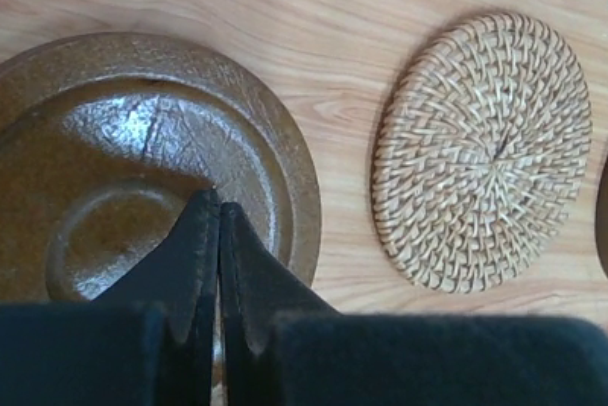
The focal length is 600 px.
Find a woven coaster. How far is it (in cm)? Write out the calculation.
Pixel: (482, 143)
Endpoints: (443, 290), (521, 16)
Apparent size = sqrt((521 - 443)^2 + (290 - 16)^2) = 285 px
True size: about 9.5 cm
Depth = focal length * true size / apparent size = 600 * 9.5 / 285 = 20.0 cm
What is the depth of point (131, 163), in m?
0.139
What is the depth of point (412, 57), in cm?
18.4
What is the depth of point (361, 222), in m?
0.187
